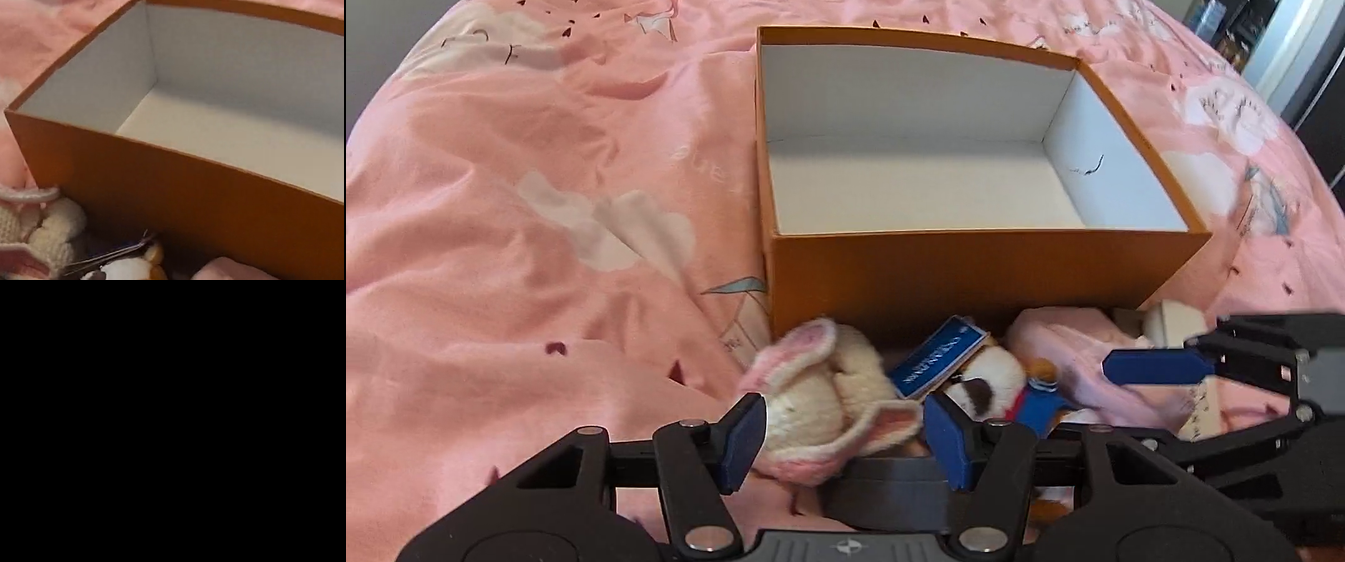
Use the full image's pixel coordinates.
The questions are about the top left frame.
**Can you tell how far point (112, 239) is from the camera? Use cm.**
about 28.5 centimetres

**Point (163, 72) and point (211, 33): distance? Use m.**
about 0.079 metres

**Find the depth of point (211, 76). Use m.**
about 0.406 metres

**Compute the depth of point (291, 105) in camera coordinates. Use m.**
about 0.385 metres

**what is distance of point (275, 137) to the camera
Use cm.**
about 37.3 centimetres

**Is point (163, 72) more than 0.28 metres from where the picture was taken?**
yes

